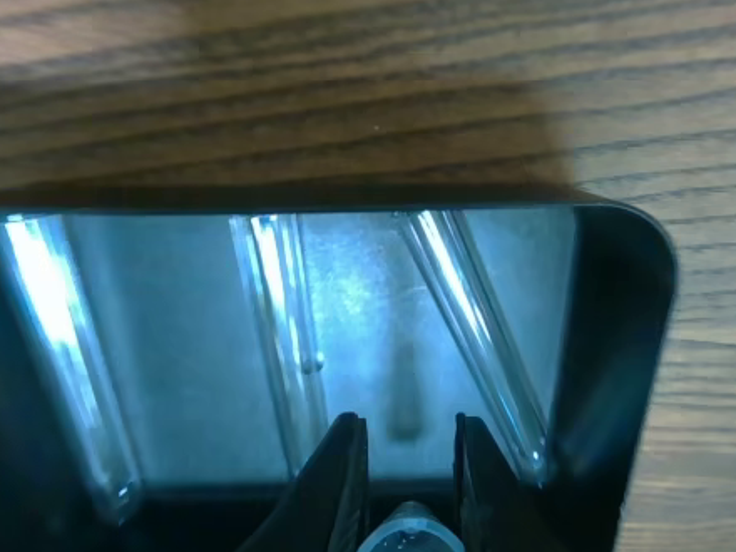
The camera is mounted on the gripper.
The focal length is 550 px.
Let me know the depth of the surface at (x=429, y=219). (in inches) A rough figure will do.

Approx. 6 inches.

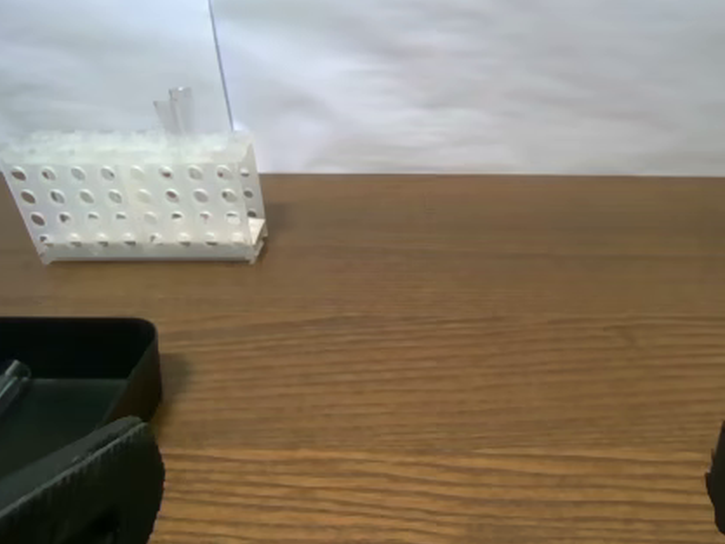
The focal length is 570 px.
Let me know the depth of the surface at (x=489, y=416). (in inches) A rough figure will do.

Approx. 13 inches.

